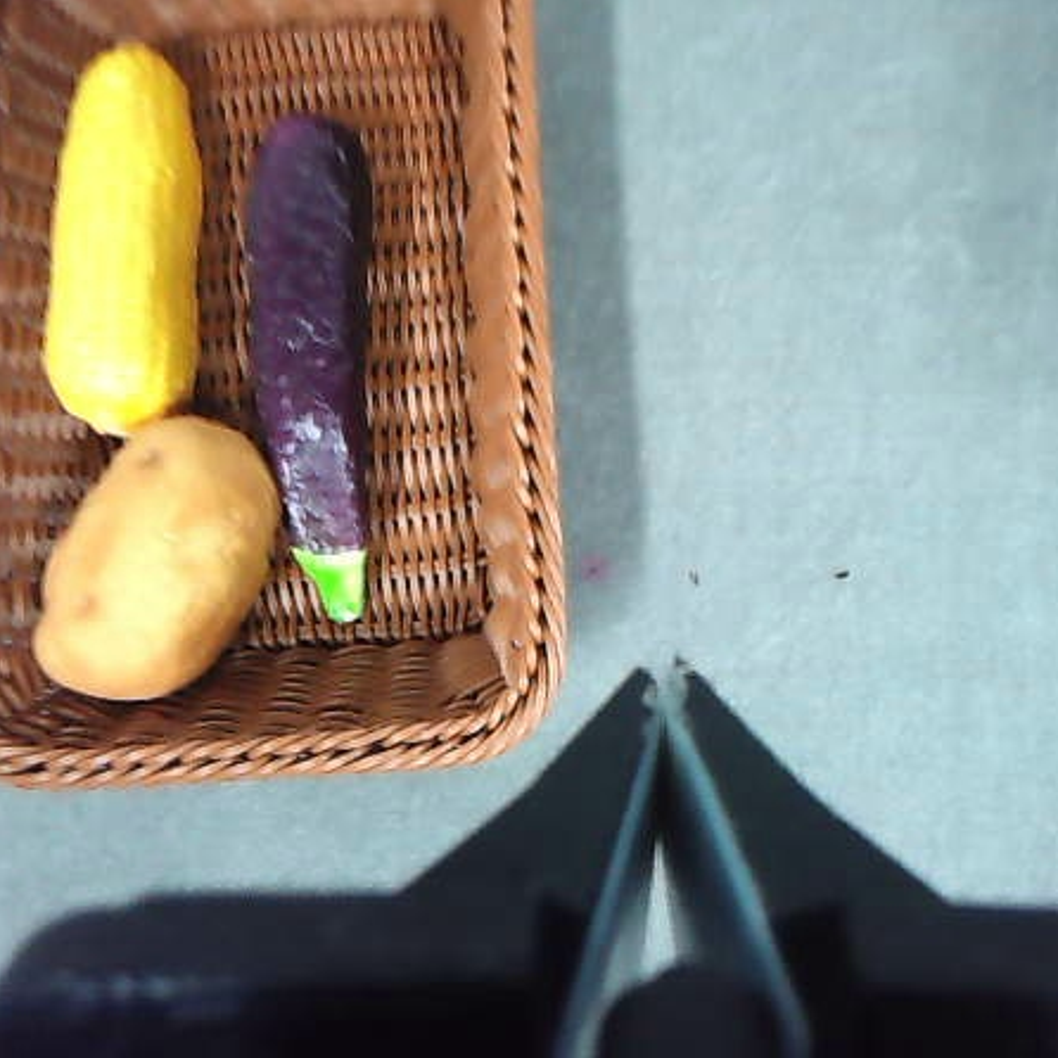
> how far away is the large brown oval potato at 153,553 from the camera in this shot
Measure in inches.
About 12.4in
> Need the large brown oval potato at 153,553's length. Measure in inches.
About 3.5in
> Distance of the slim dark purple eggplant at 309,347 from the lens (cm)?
About 33.9cm
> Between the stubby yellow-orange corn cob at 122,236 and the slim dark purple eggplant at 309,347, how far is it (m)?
About 0.068m
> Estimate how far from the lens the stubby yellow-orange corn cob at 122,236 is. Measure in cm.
About 33.9cm
